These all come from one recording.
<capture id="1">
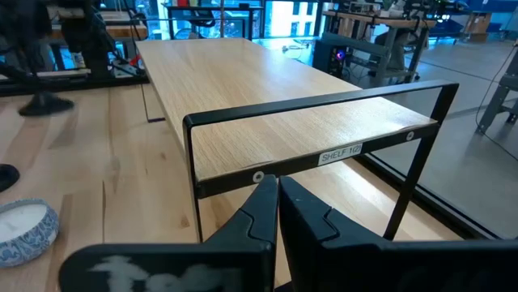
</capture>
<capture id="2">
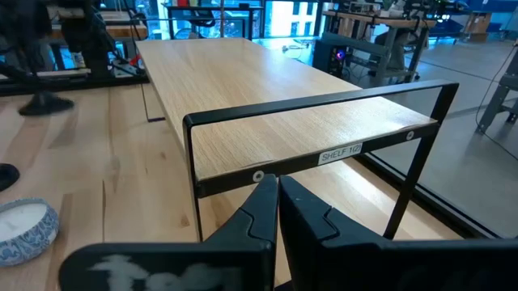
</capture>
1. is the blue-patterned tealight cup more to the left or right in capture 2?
left
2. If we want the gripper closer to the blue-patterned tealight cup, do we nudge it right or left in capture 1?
left
